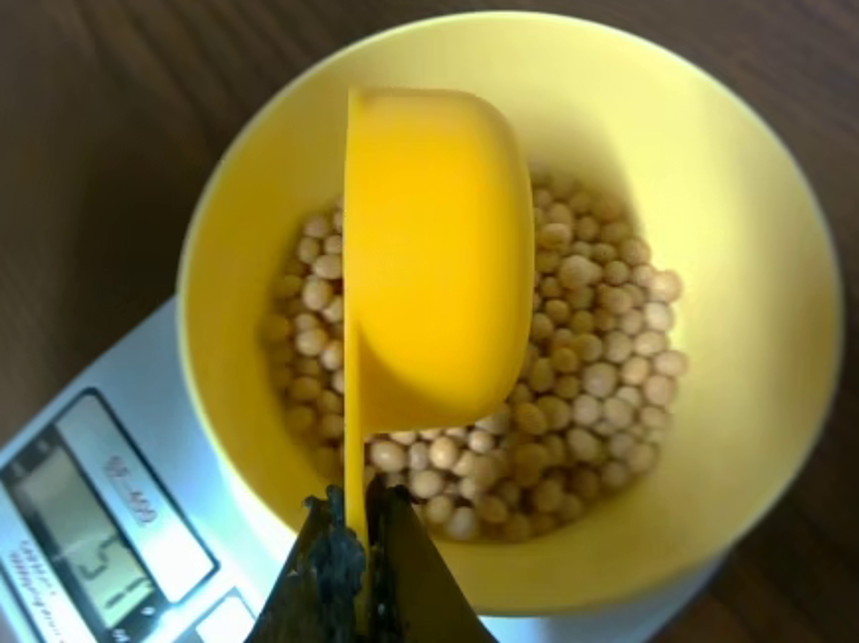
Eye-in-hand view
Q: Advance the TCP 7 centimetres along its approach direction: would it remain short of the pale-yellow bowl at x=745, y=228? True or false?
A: False
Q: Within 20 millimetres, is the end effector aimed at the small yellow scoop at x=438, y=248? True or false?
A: False
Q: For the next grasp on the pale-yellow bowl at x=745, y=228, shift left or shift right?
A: right
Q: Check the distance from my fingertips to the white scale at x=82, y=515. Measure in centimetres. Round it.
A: Estimated at 12 centimetres.
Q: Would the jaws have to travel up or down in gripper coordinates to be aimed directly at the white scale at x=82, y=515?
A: Move the gripper down.
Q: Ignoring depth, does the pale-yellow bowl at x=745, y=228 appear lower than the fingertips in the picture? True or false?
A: False.
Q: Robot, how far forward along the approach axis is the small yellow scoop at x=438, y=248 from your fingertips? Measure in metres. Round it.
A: About 0.02 metres.
